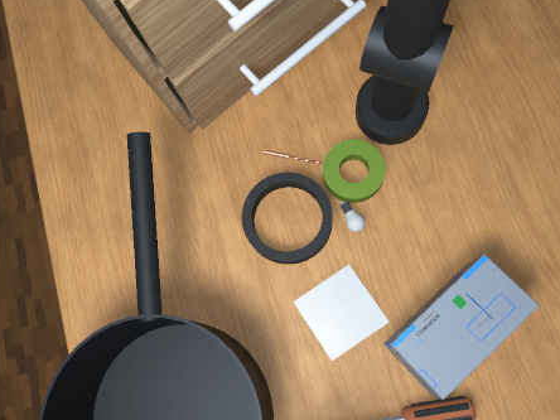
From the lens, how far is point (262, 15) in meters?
0.561

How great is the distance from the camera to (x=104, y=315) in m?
0.644

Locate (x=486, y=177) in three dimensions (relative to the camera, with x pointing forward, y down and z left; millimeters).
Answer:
(641, -36, -221)

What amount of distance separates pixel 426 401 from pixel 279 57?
0.393 m

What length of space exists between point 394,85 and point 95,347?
374 millimetres

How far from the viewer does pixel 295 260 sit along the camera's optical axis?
61.5cm

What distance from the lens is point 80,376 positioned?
567mm

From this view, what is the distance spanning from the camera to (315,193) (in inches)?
24.74

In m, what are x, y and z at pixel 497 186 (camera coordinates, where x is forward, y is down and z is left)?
(0.638, -0.026, -0.232)

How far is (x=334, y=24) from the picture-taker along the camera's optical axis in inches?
24.07

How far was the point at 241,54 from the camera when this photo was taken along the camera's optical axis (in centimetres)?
59.3

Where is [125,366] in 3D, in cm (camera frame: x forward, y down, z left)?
(62.6, 16.8, 16.6)

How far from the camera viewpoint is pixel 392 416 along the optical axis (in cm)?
58.4

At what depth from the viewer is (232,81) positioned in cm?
62.6
